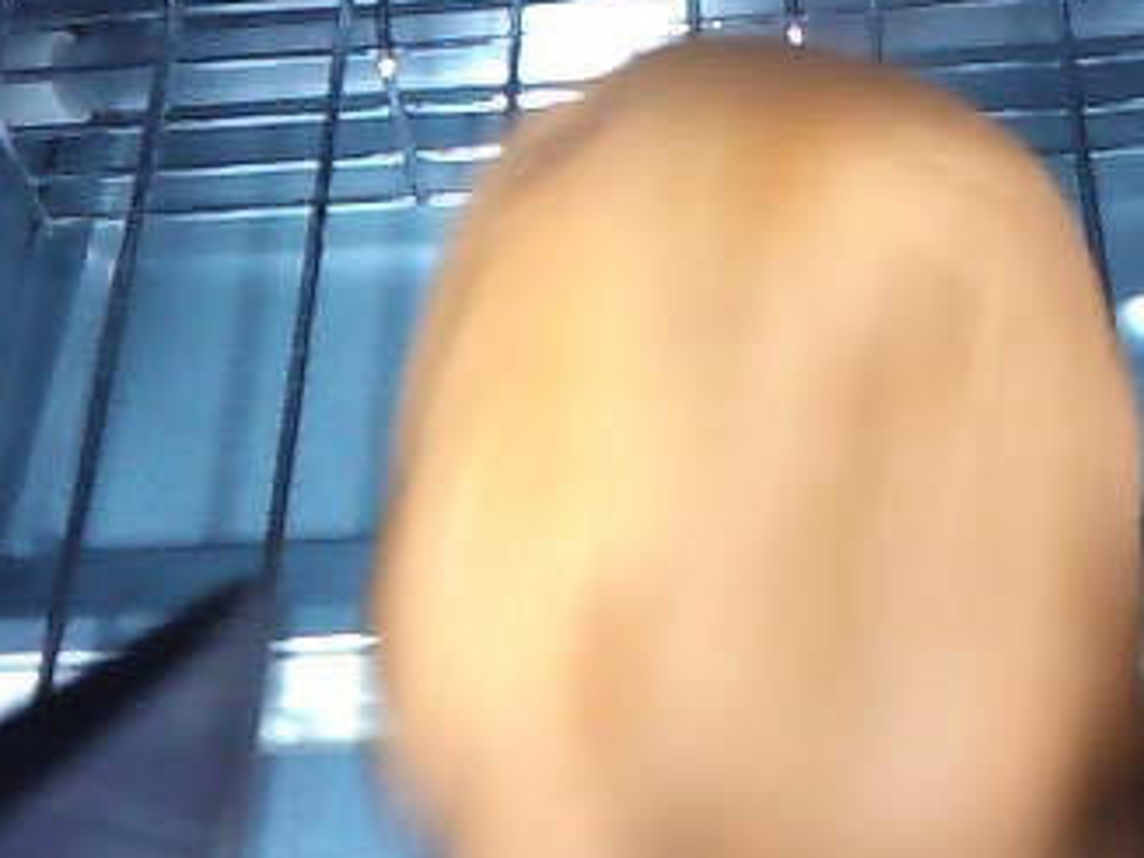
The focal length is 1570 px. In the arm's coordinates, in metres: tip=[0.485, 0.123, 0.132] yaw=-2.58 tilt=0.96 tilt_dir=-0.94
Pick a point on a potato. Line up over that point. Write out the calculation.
Potato: pixel (778, 565)
Going straight down, the gripper lands at: (750, 614)
Error right in the picture ≈ 0.007 m
Error up in the picture ≈ -0.020 m (as if seen from straight overhead; perspective puts the point's pixel above the landing spot)
Picture right, in the arm's axes = (cos(yaw), sin(yaw)) = (cos(-2.58), sin(-2.58)) = (-0.846, -0.533)
Picture up, in the arm's axes = (-sin(yaw), cos(yaw)) = (0.533, -0.846)
Move = error right · picture right + error up · picture up = 0.007 · (-0.846, -0.533) + (-0.020) · (0.533, -0.846) = (-0.017, 0.013) m
Target = tip + move = (0.485, 0.123) + (-0.017, 0.013) = (0.468, 0.136) m
Distance to move = √((-0.017)² + 0.013²) = 0.021 m
Lined up to begin with (within 0.02 m)? 0.021 ≥ 0.02, so no
